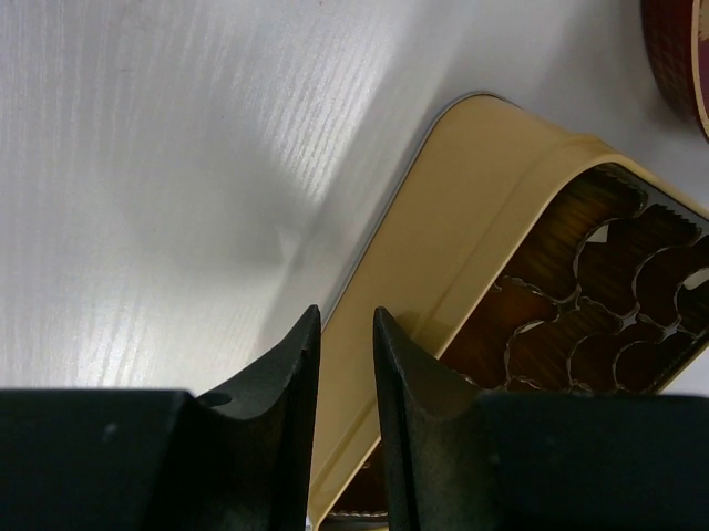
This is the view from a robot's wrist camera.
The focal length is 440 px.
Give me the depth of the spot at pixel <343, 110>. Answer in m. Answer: 0.134 meters
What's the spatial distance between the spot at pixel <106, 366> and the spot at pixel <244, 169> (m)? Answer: 0.088 meters
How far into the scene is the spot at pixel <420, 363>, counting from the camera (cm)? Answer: 9.7 centimeters
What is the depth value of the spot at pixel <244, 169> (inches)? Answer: 5.2 inches
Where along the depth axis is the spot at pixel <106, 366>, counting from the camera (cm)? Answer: 15.4 centimeters
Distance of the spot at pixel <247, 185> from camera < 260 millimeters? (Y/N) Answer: Y
